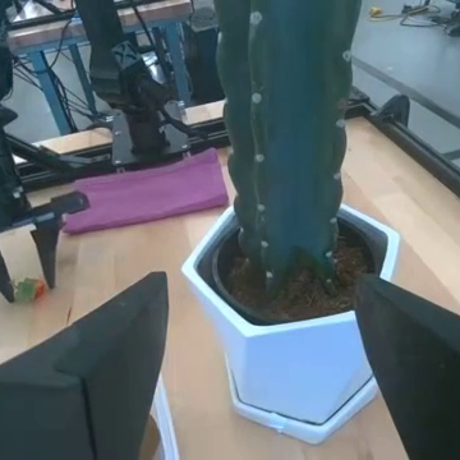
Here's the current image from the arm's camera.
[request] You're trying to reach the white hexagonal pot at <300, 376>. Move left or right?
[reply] Right
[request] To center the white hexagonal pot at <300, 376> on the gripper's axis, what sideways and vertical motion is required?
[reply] Right 3.6 centimetres / down 12.6 centimetres
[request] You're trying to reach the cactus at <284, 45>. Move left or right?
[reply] Right
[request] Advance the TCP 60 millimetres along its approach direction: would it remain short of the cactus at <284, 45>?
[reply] Yes
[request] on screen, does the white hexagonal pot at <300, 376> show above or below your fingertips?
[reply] Below
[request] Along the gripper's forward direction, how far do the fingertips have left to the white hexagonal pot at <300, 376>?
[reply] 12.2 centimetres
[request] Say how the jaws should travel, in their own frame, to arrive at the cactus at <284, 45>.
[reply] Right 1.2 centimetres / up 6.7 centimetres / forward 8.6 centimetres
